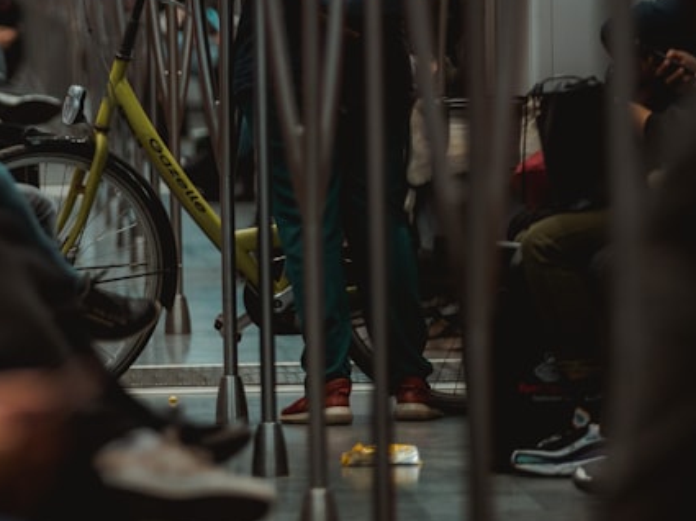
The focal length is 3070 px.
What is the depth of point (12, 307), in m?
4.42
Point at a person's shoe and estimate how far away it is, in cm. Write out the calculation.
Position in the image: (180, 484)
Endpoints: (95, 457), (266, 511)
Size in the image = √((266 - 95)² + (511 - 457)²) = 179 px
Real size ≈ 26.3 cm
Distance = focal length × real size / size in the image = 3070 × 26.3 / 179 = 451.1 cm
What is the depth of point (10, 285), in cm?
444.7
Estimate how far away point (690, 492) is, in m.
4.01
